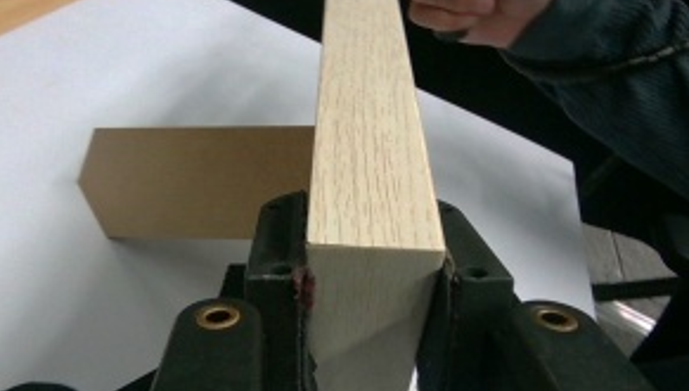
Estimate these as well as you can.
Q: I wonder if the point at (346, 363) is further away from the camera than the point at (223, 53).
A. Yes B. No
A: B.
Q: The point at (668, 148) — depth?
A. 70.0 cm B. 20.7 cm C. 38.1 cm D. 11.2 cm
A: C.
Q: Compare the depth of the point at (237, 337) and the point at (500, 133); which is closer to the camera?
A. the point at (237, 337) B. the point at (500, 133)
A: A.
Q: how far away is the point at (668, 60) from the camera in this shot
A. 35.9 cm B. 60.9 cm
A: A.
